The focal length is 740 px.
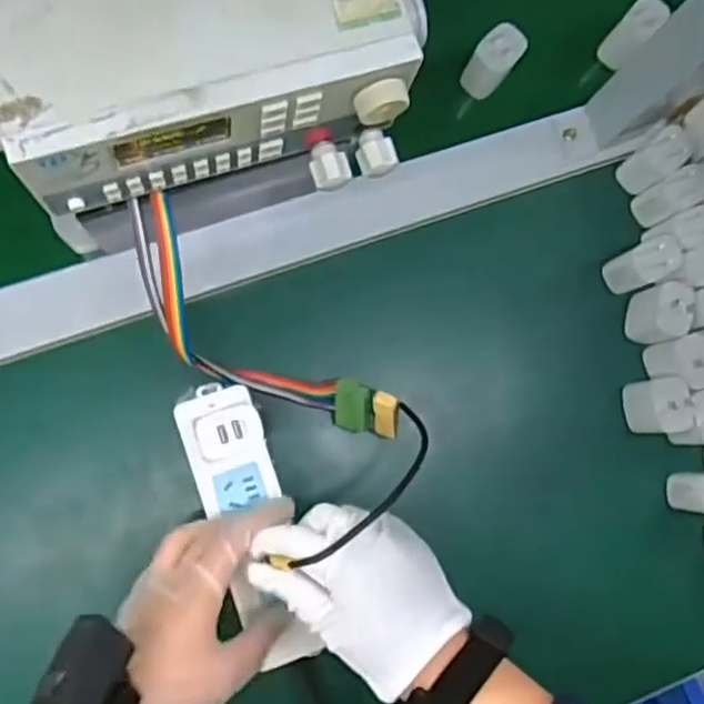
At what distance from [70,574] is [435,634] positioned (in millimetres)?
284

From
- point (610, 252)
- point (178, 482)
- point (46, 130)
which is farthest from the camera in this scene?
point (610, 252)

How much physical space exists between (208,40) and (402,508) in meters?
0.348

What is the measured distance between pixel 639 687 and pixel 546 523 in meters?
0.132

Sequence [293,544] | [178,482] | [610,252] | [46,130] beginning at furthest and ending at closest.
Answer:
[610,252]
[178,482]
[293,544]
[46,130]

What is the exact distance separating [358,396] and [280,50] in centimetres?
24.2

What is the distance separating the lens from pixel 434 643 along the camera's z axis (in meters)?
0.406

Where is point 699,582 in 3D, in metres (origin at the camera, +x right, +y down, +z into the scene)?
(0.269, 0.179, 0.577)

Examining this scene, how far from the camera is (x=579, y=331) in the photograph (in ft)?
1.968

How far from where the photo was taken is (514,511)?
568mm

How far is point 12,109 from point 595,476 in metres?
0.466

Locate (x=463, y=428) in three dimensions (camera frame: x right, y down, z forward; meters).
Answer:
(0.087, 0.059, 0.581)

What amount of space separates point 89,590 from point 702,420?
18.24 inches

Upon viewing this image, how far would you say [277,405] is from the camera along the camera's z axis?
55.2 centimetres

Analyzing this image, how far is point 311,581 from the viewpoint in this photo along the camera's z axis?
1.384 feet

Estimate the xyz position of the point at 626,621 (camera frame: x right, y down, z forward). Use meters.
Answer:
(0.205, 0.201, 0.556)

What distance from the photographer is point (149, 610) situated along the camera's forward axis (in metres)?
0.420

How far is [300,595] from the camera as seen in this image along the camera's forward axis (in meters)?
0.425

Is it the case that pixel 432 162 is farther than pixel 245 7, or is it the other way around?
pixel 432 162

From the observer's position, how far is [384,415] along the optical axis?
518mm

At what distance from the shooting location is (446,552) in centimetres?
55.6

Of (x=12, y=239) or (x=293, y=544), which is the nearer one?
(x=293, y=544)

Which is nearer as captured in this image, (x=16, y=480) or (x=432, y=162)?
(x=16, y=480)
